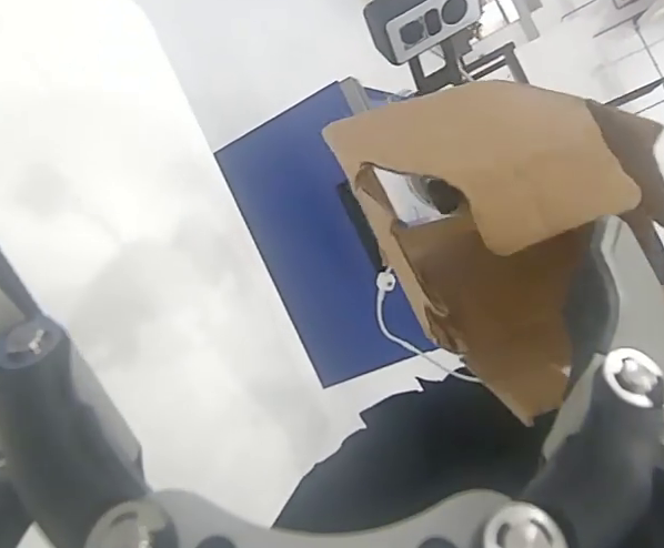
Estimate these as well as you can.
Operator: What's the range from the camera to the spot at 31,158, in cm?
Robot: 41.5 cm
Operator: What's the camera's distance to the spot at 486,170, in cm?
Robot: 14.4 cm
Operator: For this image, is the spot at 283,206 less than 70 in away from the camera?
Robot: Yes
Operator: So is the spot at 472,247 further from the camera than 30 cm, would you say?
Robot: No
